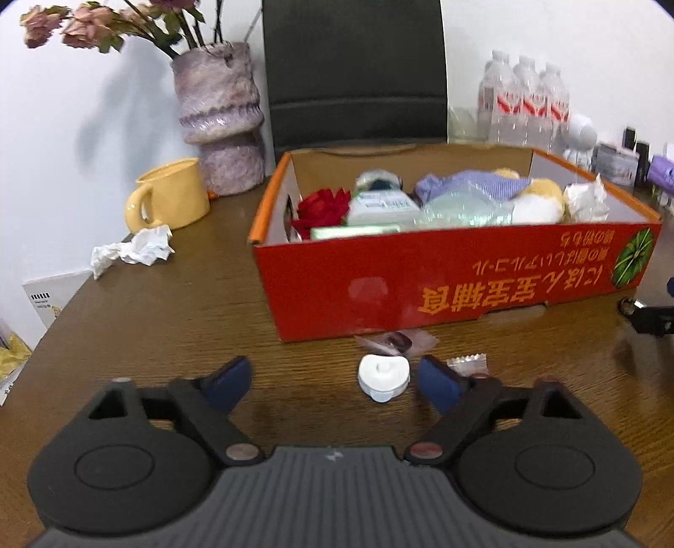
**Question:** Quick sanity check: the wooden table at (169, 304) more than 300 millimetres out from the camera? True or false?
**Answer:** false

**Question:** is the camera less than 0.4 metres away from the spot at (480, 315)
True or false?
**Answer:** true

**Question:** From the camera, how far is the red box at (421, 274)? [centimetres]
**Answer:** 16.9 centimetres

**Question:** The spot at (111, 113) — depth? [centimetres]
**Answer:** 45.9 centimetres

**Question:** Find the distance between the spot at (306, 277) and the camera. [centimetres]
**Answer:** 16.6 centimetres

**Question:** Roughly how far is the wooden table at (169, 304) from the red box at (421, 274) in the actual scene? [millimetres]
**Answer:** 212 millimetres

